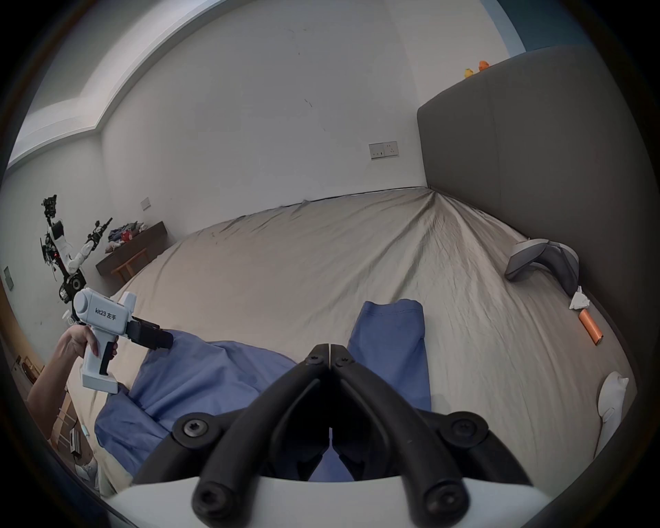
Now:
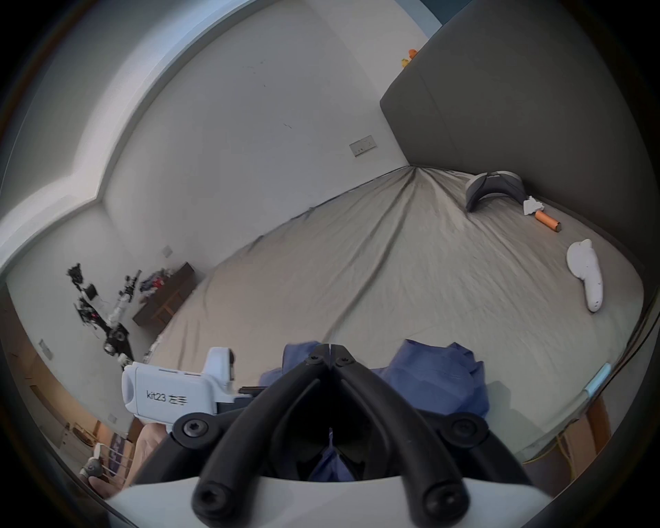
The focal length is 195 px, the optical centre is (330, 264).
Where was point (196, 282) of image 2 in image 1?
[165, 246]
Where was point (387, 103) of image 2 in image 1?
[427, 113]
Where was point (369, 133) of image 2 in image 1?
[394, 138]
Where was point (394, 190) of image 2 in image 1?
[409, 212]
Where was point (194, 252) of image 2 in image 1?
[171, 213]
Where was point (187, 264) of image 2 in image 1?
[161, 223]
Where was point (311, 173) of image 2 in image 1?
[318, 162]
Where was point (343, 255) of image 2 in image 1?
[324, 284]
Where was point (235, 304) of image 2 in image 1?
[181, 297]
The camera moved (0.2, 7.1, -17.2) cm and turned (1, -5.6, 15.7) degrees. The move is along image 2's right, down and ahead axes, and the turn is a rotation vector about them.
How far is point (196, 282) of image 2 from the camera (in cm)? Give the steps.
In image 1: (165, 246)
Lens distortion: too large to triangulate
Depth by eye ~ 184.2 cm
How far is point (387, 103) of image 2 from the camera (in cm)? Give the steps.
In image 1: (427, 113)
Lens distortion: too large to triangulate
Depth by eye ~ 85.3 cm
